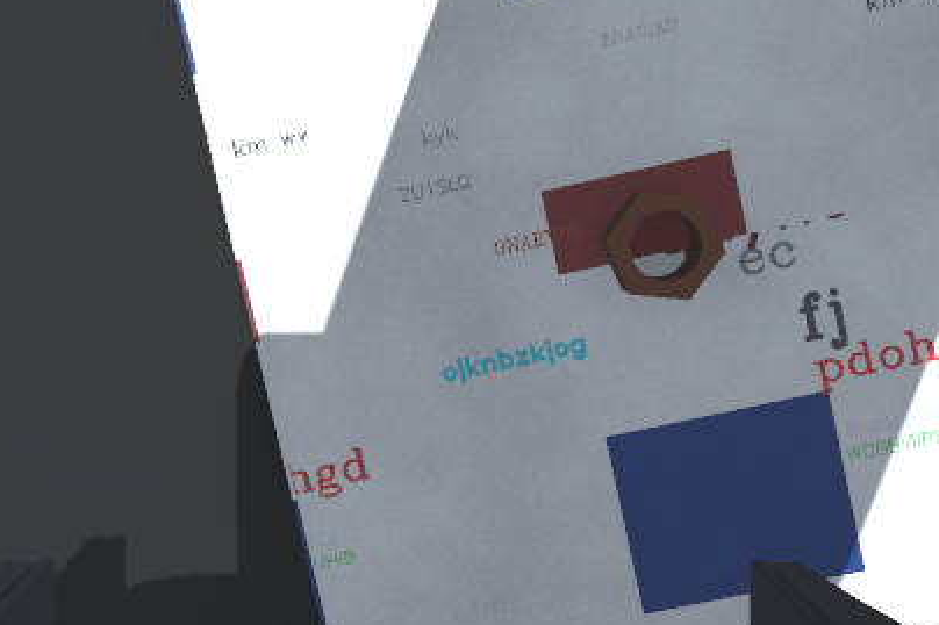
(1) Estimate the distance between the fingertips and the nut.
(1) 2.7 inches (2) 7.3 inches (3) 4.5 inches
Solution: 1
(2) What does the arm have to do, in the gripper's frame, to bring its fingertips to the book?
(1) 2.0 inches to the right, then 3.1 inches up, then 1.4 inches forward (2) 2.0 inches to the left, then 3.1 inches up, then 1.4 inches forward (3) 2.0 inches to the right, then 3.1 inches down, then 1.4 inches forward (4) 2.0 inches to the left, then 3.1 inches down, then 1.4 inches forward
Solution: 1
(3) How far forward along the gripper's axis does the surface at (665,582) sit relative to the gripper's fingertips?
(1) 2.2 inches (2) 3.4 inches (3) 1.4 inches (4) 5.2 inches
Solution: 3
